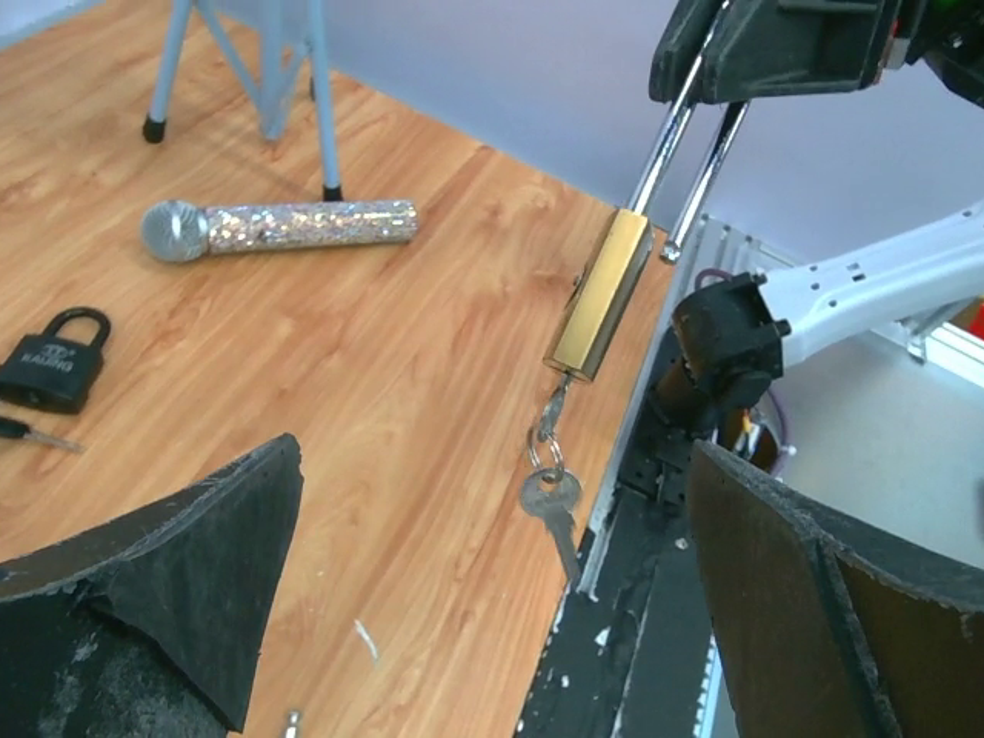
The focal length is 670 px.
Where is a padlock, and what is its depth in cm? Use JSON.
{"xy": [45, 375], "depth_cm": 44.7}
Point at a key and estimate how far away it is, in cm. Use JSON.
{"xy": [0, 426], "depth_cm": 43.5}
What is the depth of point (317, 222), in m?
0.585
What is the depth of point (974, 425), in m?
0.718
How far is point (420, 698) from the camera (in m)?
0.422
